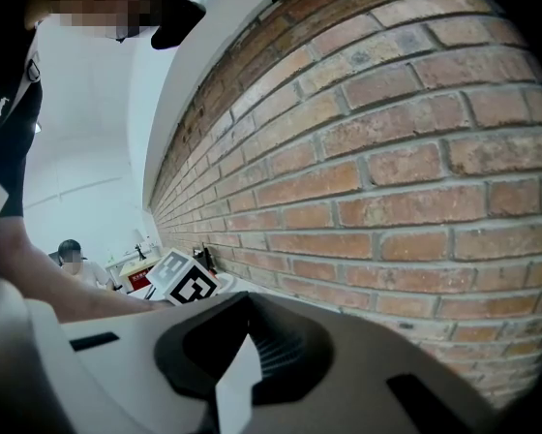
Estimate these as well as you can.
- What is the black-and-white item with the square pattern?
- A fiducial marker
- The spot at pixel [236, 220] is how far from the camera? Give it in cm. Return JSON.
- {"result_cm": 43.9}
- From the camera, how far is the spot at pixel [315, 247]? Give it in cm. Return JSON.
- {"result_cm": 29.1}
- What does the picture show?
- A wide-angle gripper-camera view of a room with a red-brown brick wall on the right, a black-and-white patterned marker near the middle, and people on the left.
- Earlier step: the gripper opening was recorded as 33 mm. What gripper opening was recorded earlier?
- 33 mm
